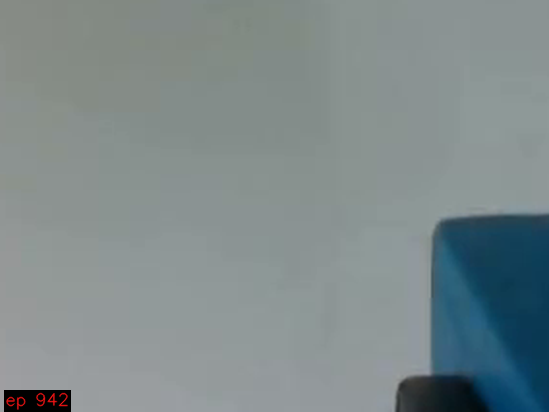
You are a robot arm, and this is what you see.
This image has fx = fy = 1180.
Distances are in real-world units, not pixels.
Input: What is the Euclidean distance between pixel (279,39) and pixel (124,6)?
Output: Roughly 3.8 centimeters in a straight line.
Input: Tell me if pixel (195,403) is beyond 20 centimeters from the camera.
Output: Yep
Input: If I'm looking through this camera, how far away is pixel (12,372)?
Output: I'd estimate 28.7 centimeters.
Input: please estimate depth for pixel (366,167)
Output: Around 28.6 centimeters.
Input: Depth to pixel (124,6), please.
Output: Pixel (124,6) sits about 27.9 centimeters away.
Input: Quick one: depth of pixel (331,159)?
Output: About 28.5 centimeters.
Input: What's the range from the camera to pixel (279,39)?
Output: Close to 28.1 centimeters.
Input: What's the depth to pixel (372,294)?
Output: It's about 28.9 centimeters away.
